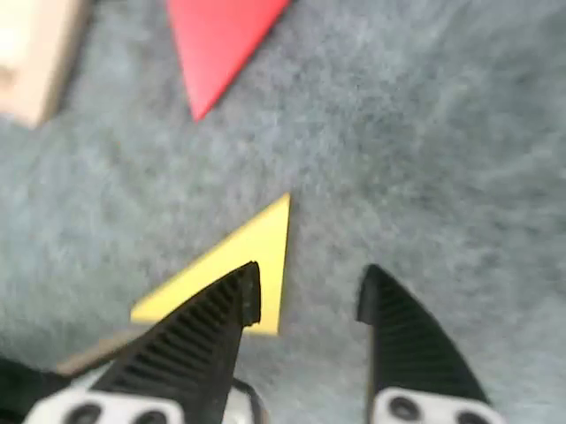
Do you think point (366, 38) or point (164, 209) is closer to the camera? Return JSON.
Answer: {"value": "point (366, 38)"}
Point (220, 263) is how far from the camera? (in m) Roughly is fine. Return JSON.
Answer: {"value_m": 0.17}
Is point (259, 179) more remote from the camera than point (414, 63)? Return JSON.
Answer: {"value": true}
What distance separates point (354, 116) from the camera? (in m) Roughly is fine. Return JSON.
Answer: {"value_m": 0.14}
What's the camera's distance to point (217, 39)? (in m) Roughly is fine. Return JSON.
Answer: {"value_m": 0.13}
